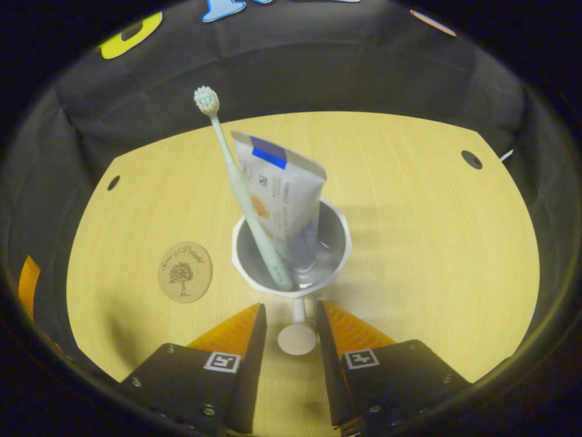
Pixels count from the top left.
Query: Checking: how far is the surface at (181, 263) from my camera right now in cm? No need to be exact.
Result: Approximately 22 cm.
Query: Depth ordering question: the surface at (313, 365) in front of the surface at (198, 235) relative to the camera? (yes/no)
Result: Yes.
Query: The surface at (234, 340) is it farther from camera than the surface at (437, 246)? (yes/no)
Result: No.
